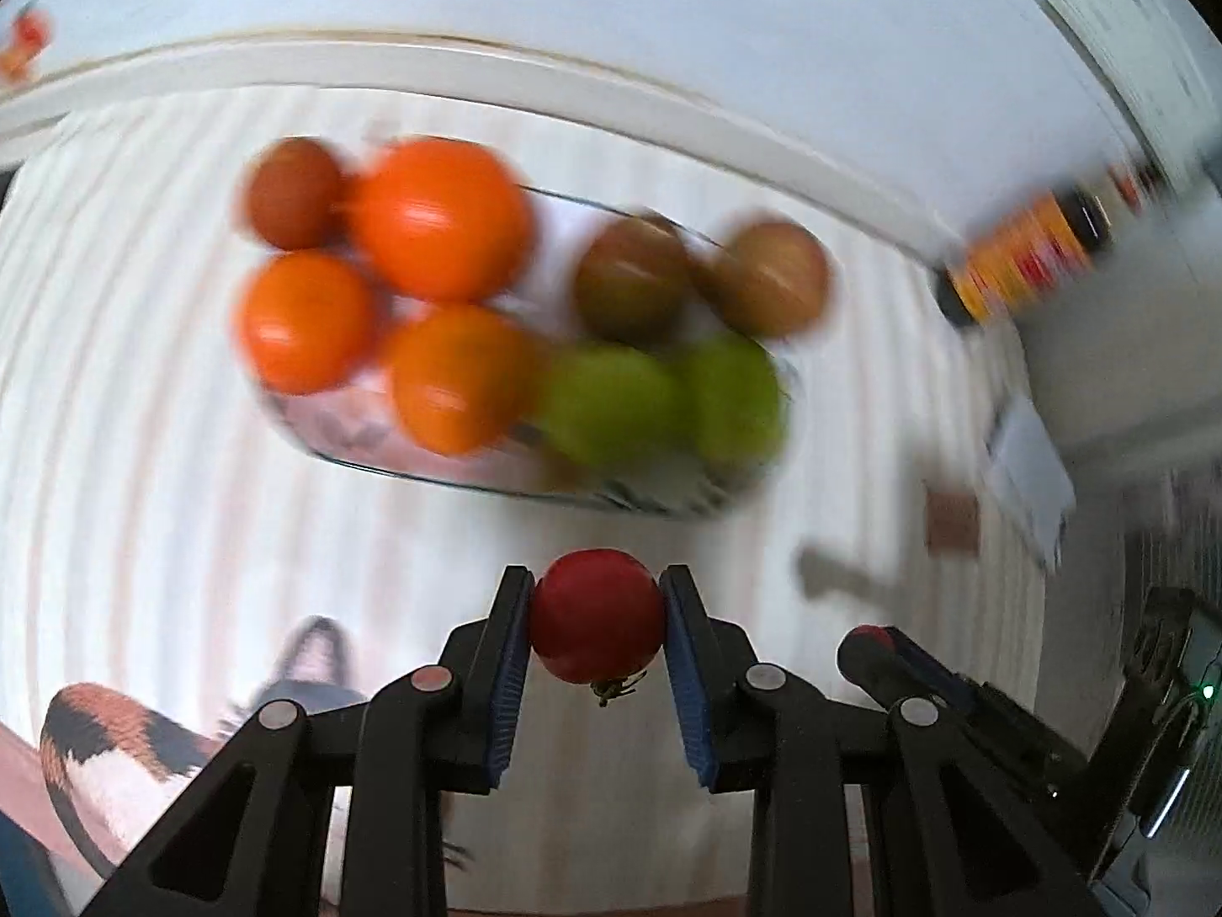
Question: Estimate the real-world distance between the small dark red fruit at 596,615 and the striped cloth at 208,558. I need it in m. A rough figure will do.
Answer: Straight-line distance, the small dark red fruit at 596,615 to the striped cloth at 208,558: 0.21 meters.

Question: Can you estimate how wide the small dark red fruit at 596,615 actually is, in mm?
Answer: The small dark red fruit at 596,615 is approximately 30 millimeters in width.

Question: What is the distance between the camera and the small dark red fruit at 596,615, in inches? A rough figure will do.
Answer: From the lens, the small dark red fruit at 596,615 is about 4 inches away.

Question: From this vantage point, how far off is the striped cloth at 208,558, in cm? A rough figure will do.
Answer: The z-distance from the camera to the striped cloth at 208,558 is 19 centimeters.

